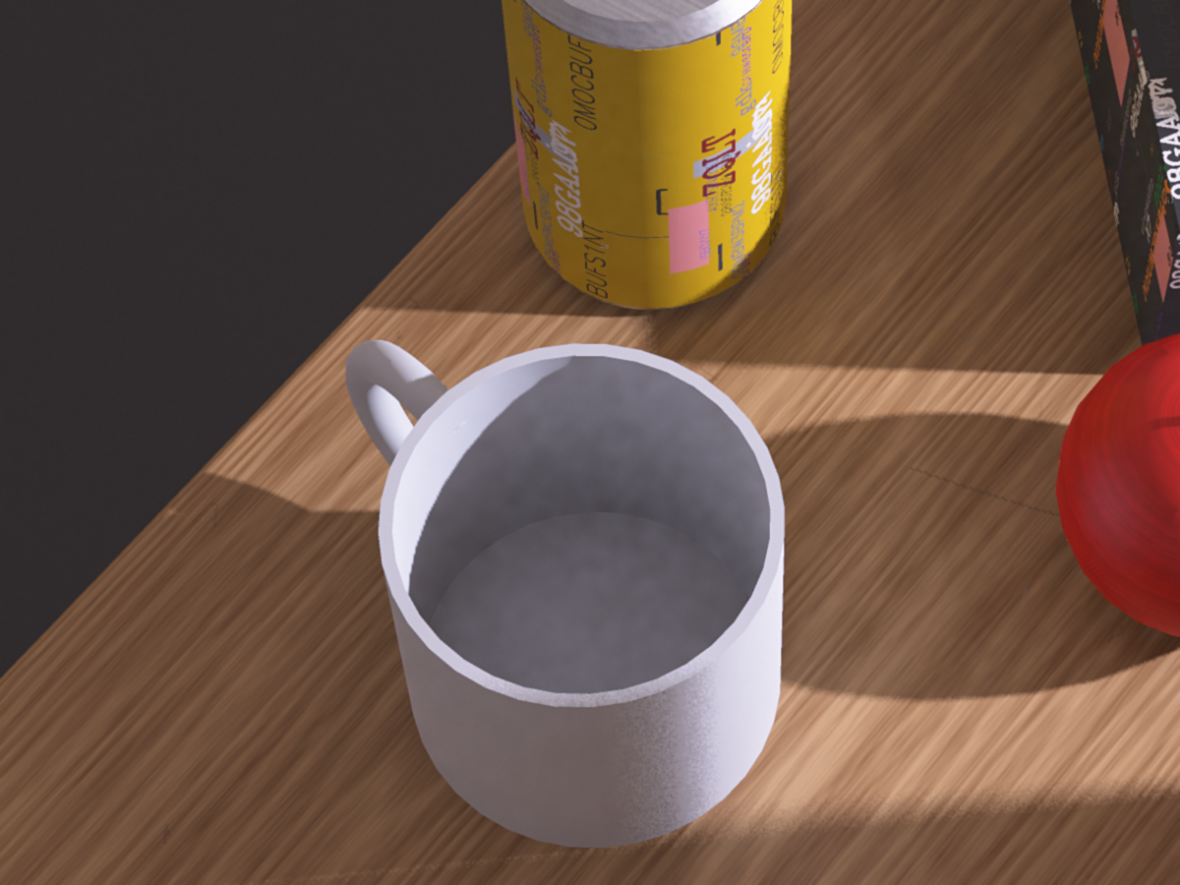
d(the spot at 674,780, the mug at 579,583): 7.0 centimetres
distance between the spot at 552,527 and the spot at 443,14: 93.6 centimetres
the spot at 1101,166 z-depth: 87.6 centimetres
lens-to-mug at 579,583 distance: 82.3 centimetres
nearest pick (the spot at 40,110, the spot at 552,527): the spot at 552,527
camera depth of the spot at 674,780: 77.1 centimetres
camera range to the spot at 443,14: 173.4 centimetres
